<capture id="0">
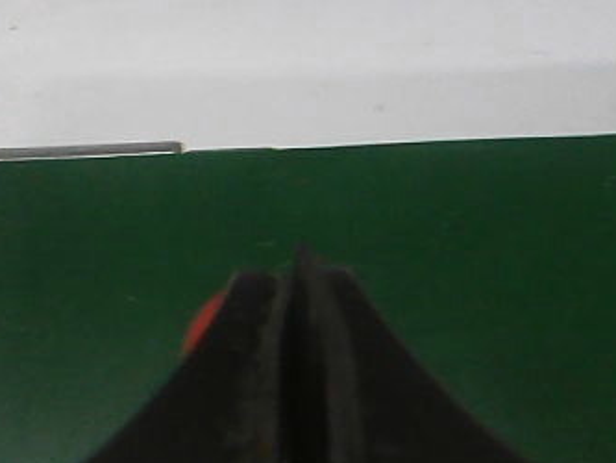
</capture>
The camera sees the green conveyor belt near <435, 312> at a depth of thirty centimetres.
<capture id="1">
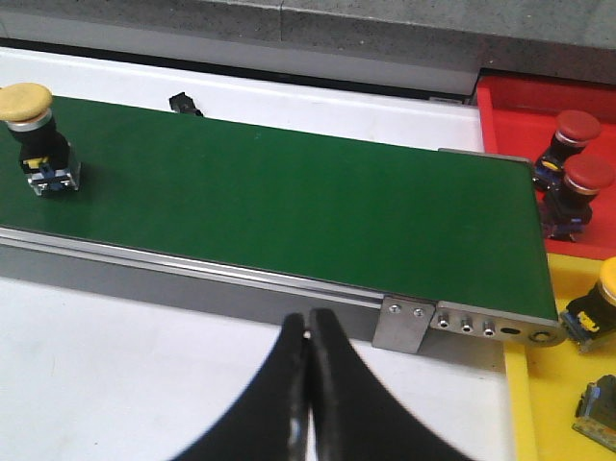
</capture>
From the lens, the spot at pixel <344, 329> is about thirty-five centimetres away.
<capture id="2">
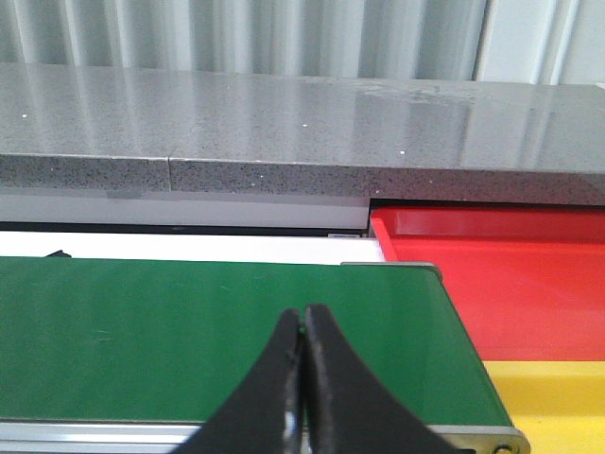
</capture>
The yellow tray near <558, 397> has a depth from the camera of thirty-two centimetres.
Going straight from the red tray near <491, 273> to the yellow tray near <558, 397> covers eighteen centimetres.
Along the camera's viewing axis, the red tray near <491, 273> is forty-eight centimetres out.
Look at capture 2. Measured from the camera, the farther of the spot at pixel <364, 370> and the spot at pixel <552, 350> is the spot at pixel <552, 350>.
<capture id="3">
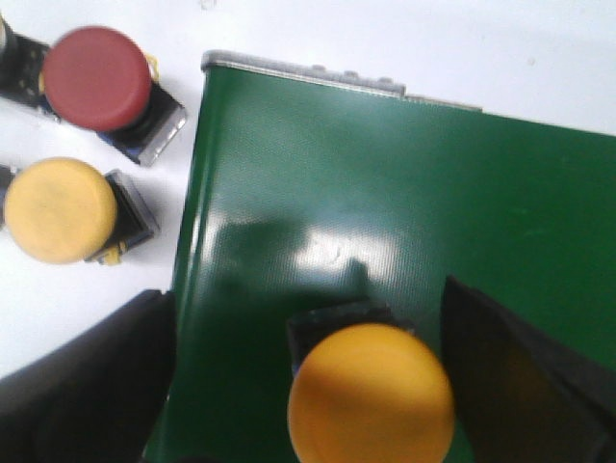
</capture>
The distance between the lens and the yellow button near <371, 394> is ten centimetres.
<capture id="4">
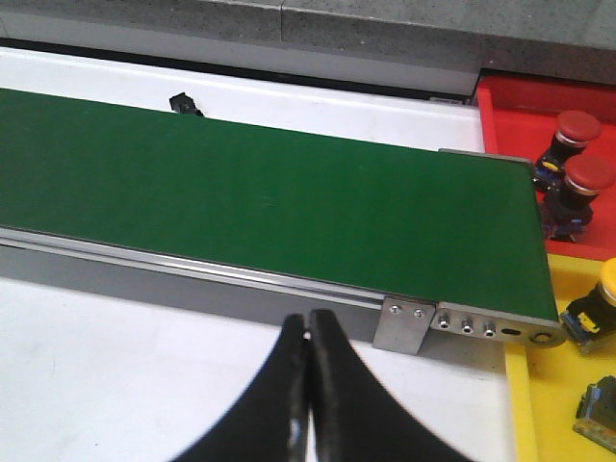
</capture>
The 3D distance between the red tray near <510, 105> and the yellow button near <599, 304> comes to twenty-nine centimetres.
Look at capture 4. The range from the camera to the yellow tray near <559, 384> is thirty-four centimetres.
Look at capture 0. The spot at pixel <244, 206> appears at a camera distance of thirty-two centimetres.
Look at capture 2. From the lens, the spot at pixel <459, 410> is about twenty-four centimetres away.
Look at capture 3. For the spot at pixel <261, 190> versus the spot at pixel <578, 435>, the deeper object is the spot at pixel <261, 190>.
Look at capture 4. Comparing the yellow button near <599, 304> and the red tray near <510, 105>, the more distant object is the red tray.
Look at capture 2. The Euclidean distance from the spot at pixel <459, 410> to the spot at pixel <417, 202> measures thirty-two centimetres.
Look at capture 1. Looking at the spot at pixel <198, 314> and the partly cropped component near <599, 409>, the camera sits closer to the partly cropped component near <599, 409>.
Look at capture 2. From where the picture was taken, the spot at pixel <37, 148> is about fifty-two centimetres away.
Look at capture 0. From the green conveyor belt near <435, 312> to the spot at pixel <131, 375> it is ten centimetres.
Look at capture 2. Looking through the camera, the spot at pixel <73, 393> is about twenty-four centimetres away.
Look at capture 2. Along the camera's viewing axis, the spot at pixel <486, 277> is forty-seven centimetres out.
